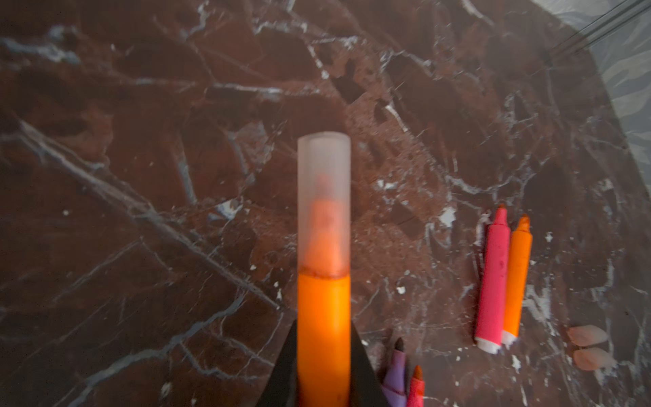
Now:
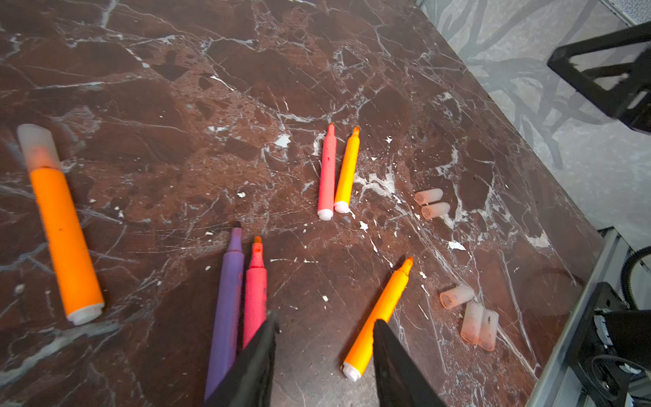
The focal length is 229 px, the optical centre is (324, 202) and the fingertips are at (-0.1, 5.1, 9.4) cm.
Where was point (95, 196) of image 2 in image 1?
[256, 261]
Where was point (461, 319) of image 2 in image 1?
out of view
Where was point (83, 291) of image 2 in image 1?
out of view
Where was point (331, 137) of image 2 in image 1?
[504, 228]
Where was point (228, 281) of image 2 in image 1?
out of view
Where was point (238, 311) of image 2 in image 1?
out of view
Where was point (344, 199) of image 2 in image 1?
[512, 329]
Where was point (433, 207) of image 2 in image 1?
[593, 355]
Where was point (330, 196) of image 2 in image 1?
[500, 323]
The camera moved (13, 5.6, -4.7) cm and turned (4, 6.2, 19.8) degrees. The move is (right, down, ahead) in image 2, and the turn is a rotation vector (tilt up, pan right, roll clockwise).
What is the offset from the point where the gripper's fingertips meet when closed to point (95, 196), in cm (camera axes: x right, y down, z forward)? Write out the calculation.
In image 1: (256, 261)
Lens distortion: small
Corrected for the turn = (256, 261) rotated by (-4, -6.2, -19.8) degrees = (255, 306)
Parallax in x = 255 − 95 = 160 px
Pixels from centre = 255 − 324 = -69 px
Depth = (focal length × move right − pixels from centre × move ahead) ÷ parallax = (229 × 13 − (-69) × (-4.7)) ÷ 160 = (2977 − 324.3) ÷ 160 = 2652.7 ÷ 160 = 16.6 cm
Right of the camera = (x − centre x) × depth ÷ focal length = (95 − 324) × 16.6 ÷ 229 = -16.6 cm
Down from the camera = (y − centre y) × depth ÷ focal length = (196 − 202) × 16.6 ÷ 229 = -0.4 cm
Offset = (right, down, depth) − fingertips = (-16.6, -0.4, 16.6) − (-0.1, 5.1, 9.4) = (-16.5, -5.5, 7.2) cm
If I closed now, would that point be between the fingertips? no
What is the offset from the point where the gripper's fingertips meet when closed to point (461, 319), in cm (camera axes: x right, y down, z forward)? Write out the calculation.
In image 1: out of view, so can't triangulate
Depth by eye ≈ 24.3 cm
Right of the camera ≈ 14.6 cm
Down from the camera ≈ 11.6 cm
Offset = (right, down, depth) − fingertips = (14.6, 11.6, 24.3) − (-0.1, 5.1, 9.4) = (14.7, 6.5, 14.9) cm
If I closed now, would that point be between the fingertips? no
